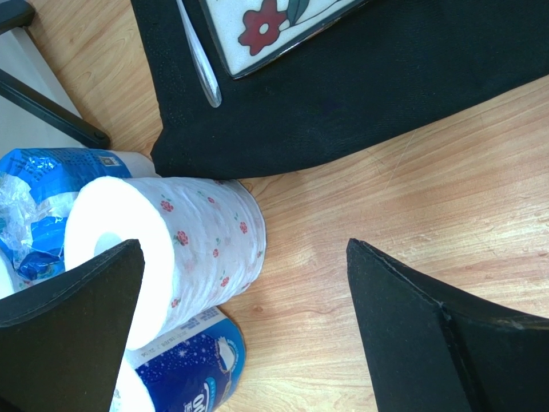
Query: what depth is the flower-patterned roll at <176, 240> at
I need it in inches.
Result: The distance between the camera and the flower-patterned roll at <176, 240> comes out to 8.3 inches.
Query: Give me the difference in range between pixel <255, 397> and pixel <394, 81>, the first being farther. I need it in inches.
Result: Pixel <255, 397> sits deeper in the scene than pixel <394, 81>, by 3.5 inches.
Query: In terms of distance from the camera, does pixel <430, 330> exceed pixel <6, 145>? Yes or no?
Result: No.
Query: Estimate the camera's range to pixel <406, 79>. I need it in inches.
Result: Along the camera's viewing axis, pixel <406, 79> is 9.2 inches out.
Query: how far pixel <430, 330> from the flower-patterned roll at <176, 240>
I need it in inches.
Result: Going straight from pixel <430, 330> to the flower-patterned roll at <176, 240> covers 6.3 inches.
